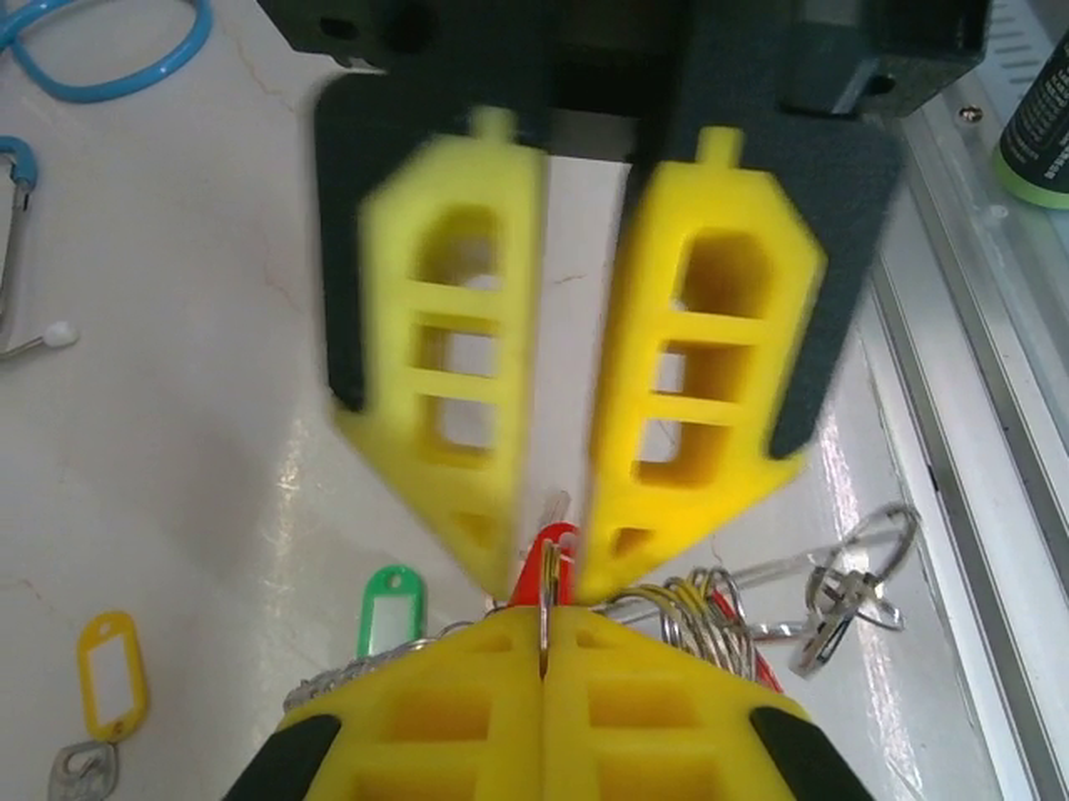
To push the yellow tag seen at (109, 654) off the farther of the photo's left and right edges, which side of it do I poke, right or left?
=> Left.
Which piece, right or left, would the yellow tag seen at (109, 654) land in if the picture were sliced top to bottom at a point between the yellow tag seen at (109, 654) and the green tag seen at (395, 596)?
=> Left.
